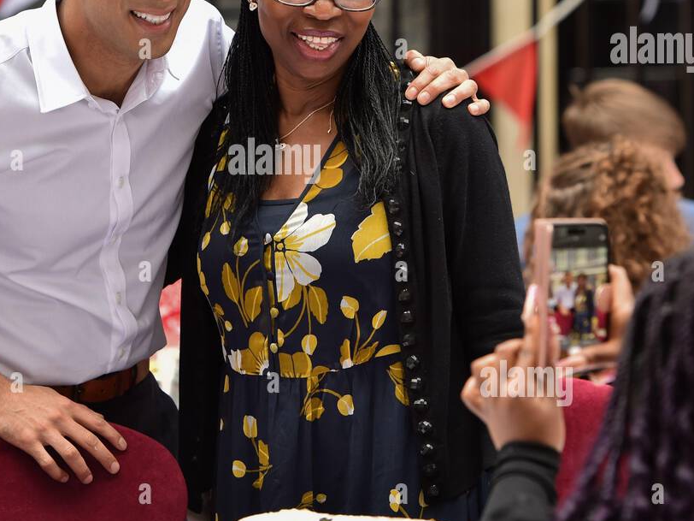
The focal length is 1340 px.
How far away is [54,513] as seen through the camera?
2.46 m

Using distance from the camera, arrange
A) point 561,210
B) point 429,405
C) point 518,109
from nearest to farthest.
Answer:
point 429,405, point 561,210, point 518,109

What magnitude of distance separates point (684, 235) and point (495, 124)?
3.22m

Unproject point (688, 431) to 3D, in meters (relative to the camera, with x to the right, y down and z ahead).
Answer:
(0.42, 0.21, 1.71)

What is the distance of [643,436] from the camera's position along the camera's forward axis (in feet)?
5.71

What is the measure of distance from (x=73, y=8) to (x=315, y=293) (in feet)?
2.41

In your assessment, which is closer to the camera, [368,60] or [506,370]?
[506,370]

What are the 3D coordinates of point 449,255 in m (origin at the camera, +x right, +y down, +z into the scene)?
(0.20, -0.01, 2.57)

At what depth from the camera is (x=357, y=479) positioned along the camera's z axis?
2555 mm

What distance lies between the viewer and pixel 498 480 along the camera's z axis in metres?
1.90

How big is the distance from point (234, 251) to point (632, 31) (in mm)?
4792

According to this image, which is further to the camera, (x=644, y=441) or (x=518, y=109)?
(x=518, y=109)

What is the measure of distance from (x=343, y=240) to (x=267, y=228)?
15 cm

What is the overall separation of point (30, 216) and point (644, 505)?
1341 millimetres

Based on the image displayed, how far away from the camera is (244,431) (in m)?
2.60

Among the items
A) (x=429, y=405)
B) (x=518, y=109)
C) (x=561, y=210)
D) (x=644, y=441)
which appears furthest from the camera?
(x=518, y=109)

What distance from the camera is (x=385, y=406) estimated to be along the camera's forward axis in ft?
8.32

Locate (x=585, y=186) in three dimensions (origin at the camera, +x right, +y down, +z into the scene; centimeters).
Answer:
(67, -21, 381)

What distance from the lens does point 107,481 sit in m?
2.50

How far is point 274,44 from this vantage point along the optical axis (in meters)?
2.58

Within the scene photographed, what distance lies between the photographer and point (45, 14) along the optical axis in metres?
2.59

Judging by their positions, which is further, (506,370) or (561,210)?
(561,210)

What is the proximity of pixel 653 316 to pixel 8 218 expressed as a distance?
4.39 ft
